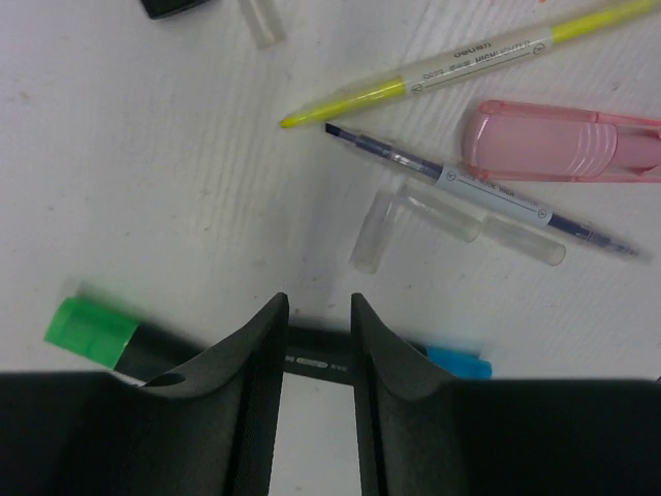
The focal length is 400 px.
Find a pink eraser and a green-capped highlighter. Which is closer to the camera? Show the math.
Pink eraser: at (558, 143), depth ≈ 13.8 cm
Green-capped highlighter: at (92, 330), depth ≈ 17.5 cm
Compare the depths: 13.8 < 17.5
Answer: pink eraser
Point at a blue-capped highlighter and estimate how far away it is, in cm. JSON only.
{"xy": [454, 361], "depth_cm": 18.7}
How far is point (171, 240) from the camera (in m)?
0.170
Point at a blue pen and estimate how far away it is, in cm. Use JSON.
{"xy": [485, 192], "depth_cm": 15.3}
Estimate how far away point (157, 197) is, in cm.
16.1
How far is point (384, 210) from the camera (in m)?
0.162
